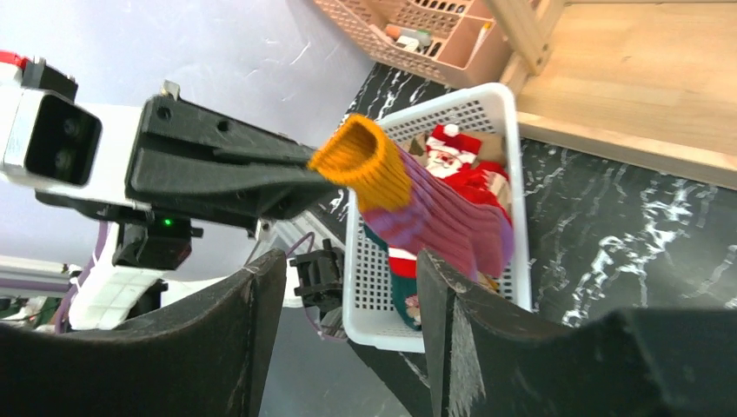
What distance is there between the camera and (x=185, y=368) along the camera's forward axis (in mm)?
65

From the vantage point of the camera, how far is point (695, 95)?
0.449m

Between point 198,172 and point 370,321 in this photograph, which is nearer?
point 198,172

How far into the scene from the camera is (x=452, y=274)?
109 millimetres

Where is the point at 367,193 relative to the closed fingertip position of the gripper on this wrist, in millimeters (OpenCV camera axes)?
(7, -28, 50)

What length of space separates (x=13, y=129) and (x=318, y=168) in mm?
140

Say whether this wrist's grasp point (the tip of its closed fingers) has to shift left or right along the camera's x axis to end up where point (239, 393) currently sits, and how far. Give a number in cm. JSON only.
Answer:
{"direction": "left", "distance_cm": 2.4}

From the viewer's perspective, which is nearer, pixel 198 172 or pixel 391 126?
pixel 198 172

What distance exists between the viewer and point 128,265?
1.155 feet

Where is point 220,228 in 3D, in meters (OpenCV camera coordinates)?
(-0.320, 0.036, 0.809)

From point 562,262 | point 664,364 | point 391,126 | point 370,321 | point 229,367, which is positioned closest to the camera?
point 664,364

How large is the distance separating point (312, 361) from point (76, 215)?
1.599 feet

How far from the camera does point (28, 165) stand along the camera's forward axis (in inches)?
6.74

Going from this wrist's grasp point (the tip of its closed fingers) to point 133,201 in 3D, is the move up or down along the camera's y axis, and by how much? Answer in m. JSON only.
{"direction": "up", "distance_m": 0.024}

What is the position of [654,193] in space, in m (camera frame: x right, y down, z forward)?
(0.345, -0.023, 0.452)

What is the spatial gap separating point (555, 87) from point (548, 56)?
0.181 ft

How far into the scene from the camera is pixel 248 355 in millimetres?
100

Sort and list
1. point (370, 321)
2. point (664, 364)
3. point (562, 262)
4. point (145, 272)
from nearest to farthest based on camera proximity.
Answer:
point (664, 364) → point (145, 272) → point (562, 262) → point (370, 321)

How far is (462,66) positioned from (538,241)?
0.308 metres

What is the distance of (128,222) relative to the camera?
310mm

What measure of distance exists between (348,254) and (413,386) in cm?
22.0

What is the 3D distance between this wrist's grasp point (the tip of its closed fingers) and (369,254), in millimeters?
450

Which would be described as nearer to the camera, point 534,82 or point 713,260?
point 713,260

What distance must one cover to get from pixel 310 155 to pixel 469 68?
1.434ft

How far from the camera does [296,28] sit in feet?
2.312

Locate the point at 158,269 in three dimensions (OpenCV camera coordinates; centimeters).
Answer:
(-20.5, 5.6, 36.4)

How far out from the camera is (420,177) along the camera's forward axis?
0.228m
